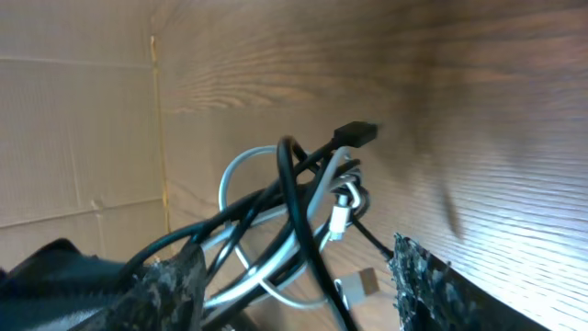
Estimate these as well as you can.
1. The spot at (x=154, y=163) — depth?
A) 48.4 in
B) 33.5 in
B) 33.5 in
2. depth of the spot at (x=100, y=253)
A) 31.5 in
B) 60.1 in
A) 31.5 in
3. How much further from the lens than the spot at (x=413, y=137) is the spot at (x=252, y=62)?
A) 7.2 in
B) 3.3 in
A) 7.2 in
4. Please report the distance between the lens and the spot at (x=529, y=176).
A) 1.7 in
B) 7.1 in
C) 2.7 in
D) 4.4 in
B) 7.1 in
